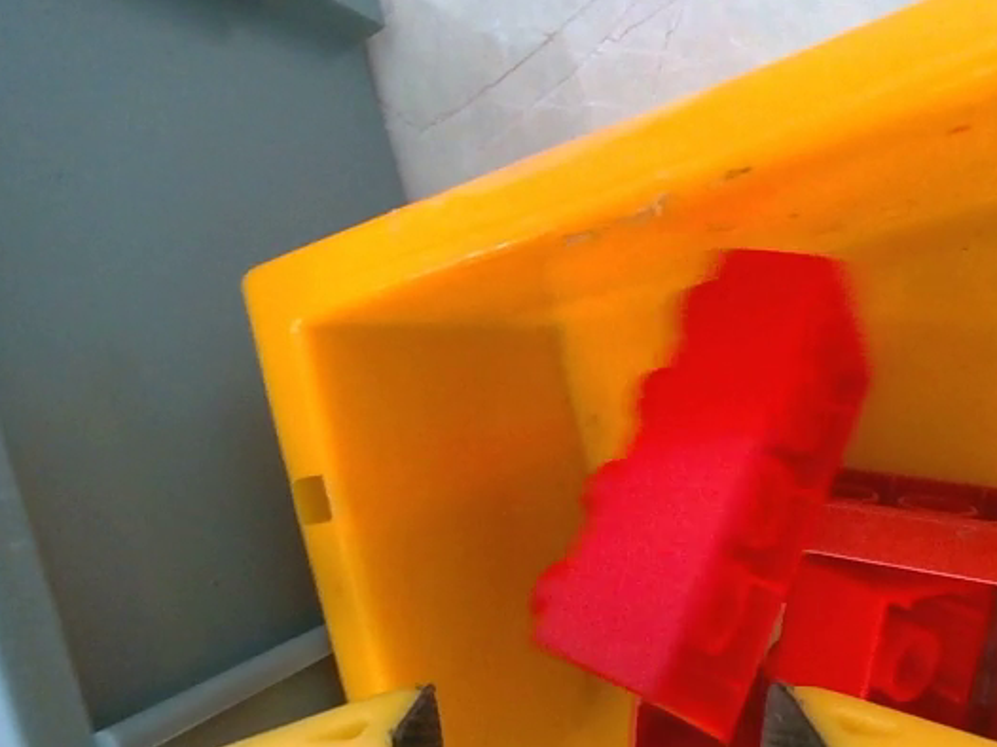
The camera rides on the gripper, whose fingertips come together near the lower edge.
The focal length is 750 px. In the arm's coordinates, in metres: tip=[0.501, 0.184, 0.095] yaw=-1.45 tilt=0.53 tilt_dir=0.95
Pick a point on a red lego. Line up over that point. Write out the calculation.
Red lego: pixel (721, 491)
Spot straight below the gripper: (635, 688)
Gap right in the picture: about 0.009 m
Gap up in the picture: about 0.027 m
Picture right, in the arm's axes = (cos(yaw), sin(yaw)) = (cos(-1.45), sin(-1.45)) = (0.121, -0.993)
Picture up, in the arm's axes = (-sin(yaw), cos(yaw)) = (0.993, 0.121)
Move = gap right * picture right + gap up * picture up = 0.009 * (0.121, -0.993) + 0.027 * (0.993, 0.121) = (0.028, -0.006) m
Goal = tip + move = (0.501, 0.184) + (0.028, -0.006) = (0.529, 0.178) m
Length of the move = sqrt(0.028^2 + (-0.006)^2) = 0.029 m
Lined up already (within 0.02 m)? 0.029 >= 0.02, so no
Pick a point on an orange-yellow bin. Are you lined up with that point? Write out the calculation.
Orange-yellow bin: pixel (465, 461)
Spot straight below the gripper: (635, 688)
Gap right in the picture: about -0.037 m
Gap up in the picture: about 0.029 m
Picture right, in the arm's axes = (cos(yaw), sin(yaw)) = (cos(-1.45), sin(-1.45)) = (0.121, -0.993)
Picture up, in the arm's axes = (-sin(yaw), cos(yaw)) = (0.993, 0.121)
Move = gap right * picture right + gap up * picture up = -0.037 * (0.121, -0.993) + 0.029 * (0.993, 0.121) = (0.024, 0.040) m
Goal = tip + move = (0.501, 0.184) + (0.024, 0.040) = (0.525, 0.224) m
Length of the move = sqrt(0.024^2 + 0.040^2) = 0.047 m
Lined up (within 0.02 m)? 0.047 >= 0.02, so no
